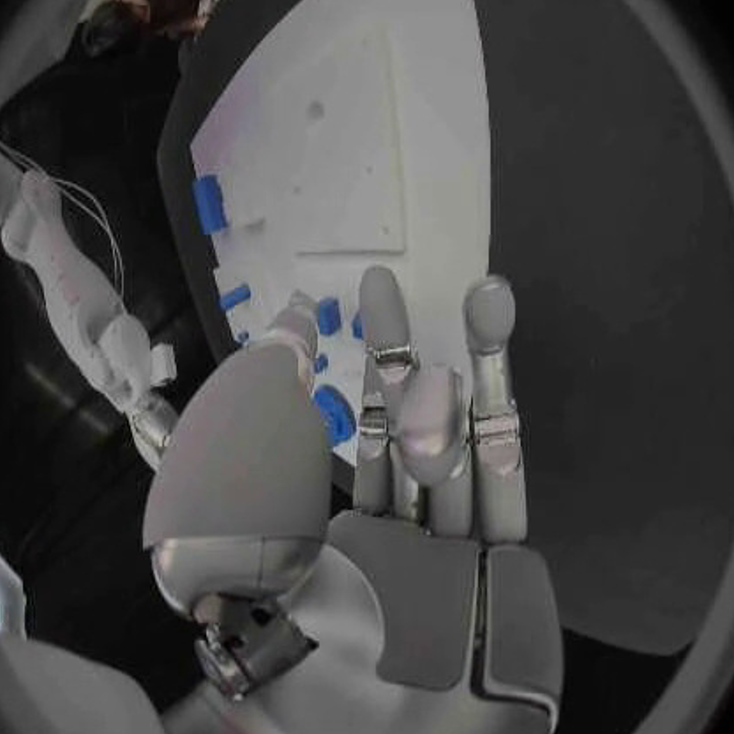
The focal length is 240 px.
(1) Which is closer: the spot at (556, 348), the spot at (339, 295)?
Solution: The spot at (556, 348)
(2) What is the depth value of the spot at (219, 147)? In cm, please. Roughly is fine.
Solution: 20 centimetres
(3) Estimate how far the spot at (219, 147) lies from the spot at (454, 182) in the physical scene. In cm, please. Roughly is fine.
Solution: 27 centimetres
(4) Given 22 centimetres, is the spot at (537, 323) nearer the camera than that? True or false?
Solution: True
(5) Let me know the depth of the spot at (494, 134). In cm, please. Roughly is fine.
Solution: 9 centimetres
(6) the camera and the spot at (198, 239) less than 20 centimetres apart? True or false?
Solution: False
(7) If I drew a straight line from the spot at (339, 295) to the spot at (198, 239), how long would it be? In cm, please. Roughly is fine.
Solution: 39 centimetres
